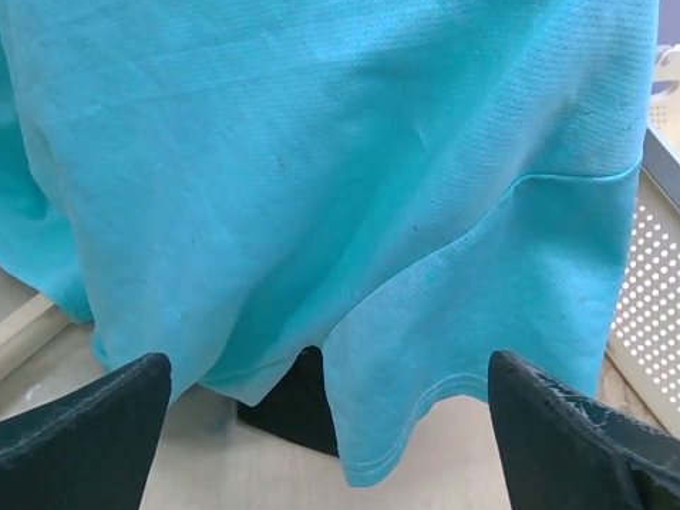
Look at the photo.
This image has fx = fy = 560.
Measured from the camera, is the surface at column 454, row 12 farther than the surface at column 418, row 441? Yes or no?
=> no
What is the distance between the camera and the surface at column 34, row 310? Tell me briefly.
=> Roughly 38.3 cm.
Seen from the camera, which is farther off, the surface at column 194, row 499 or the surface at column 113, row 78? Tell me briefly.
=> The surface at column 194, row 499, by depth.
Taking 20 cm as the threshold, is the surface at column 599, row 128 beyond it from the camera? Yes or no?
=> no
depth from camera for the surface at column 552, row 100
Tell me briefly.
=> Roughly 13.6 cm from the viewpoint.
